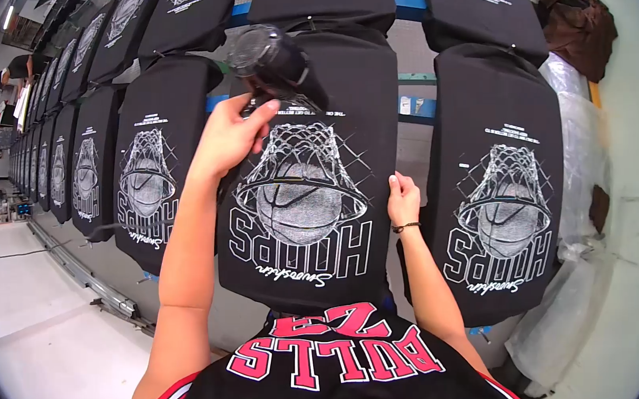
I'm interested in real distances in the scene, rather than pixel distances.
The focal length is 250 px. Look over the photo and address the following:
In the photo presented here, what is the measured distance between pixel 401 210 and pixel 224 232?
415 millimetres

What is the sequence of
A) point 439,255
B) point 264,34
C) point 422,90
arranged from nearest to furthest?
1. point 264,34
2. point 439,255
3. point 422,90

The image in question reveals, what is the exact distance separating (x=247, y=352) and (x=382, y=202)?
0.38 metres

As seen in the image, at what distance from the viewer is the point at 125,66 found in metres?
0.66

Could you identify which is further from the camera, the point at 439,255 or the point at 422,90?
the point at 422,90

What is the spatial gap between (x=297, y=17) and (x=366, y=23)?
180 mm

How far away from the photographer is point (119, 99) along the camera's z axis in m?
0.68

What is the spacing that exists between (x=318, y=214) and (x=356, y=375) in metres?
0.36

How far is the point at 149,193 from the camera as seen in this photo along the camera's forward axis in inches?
24.30

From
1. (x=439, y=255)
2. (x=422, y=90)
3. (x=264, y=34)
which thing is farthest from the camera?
(x=422, y=90)

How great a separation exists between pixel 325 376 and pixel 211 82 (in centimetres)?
74.5

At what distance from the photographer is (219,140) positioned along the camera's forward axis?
0.861 feet

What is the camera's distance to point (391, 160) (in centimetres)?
49.8

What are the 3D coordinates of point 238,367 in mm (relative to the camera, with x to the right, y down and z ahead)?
(-88, 184, 211)

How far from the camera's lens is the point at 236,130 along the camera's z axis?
26.7 cm

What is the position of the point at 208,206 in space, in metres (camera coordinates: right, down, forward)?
(-0.139, 0.010, 0.286)

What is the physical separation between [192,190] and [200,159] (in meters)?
0.04

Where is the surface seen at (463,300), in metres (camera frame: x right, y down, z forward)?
(0.345, 0.246, 0.482)

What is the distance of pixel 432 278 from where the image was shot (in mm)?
394

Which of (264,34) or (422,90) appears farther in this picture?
(422,90)

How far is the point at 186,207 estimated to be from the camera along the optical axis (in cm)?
27.0

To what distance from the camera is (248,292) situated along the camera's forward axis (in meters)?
0.58
